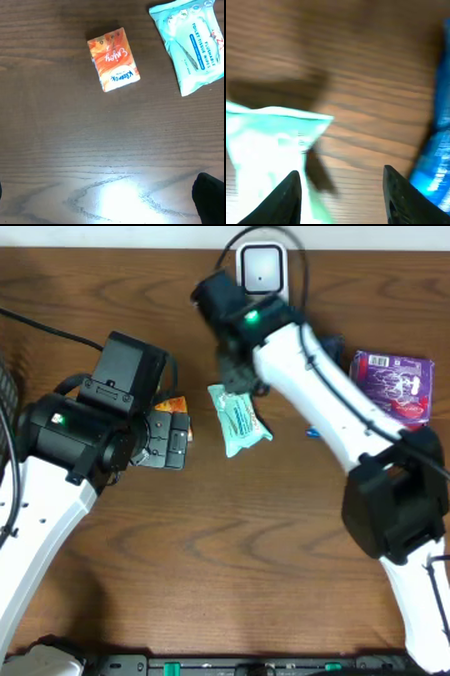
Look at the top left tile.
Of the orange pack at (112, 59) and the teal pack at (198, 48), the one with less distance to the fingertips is the orange pack.
